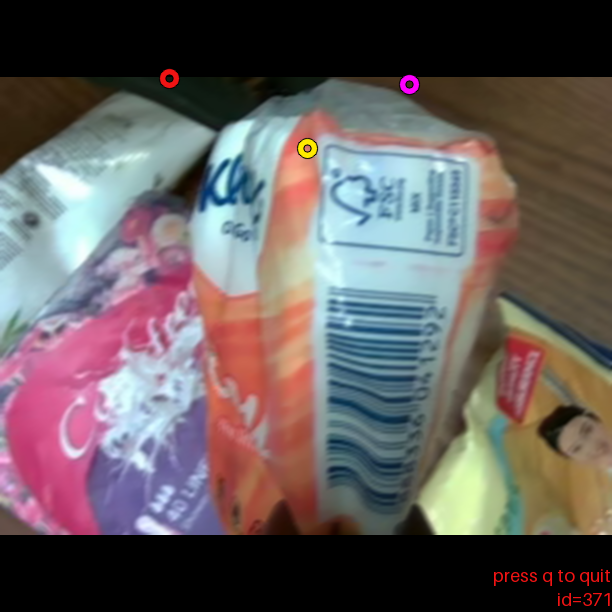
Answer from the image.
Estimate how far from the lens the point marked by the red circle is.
13.9 cm.
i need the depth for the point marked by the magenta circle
33.8 cm.
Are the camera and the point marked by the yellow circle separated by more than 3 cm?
Yes.
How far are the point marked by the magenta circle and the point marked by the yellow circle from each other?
29.2 cm.
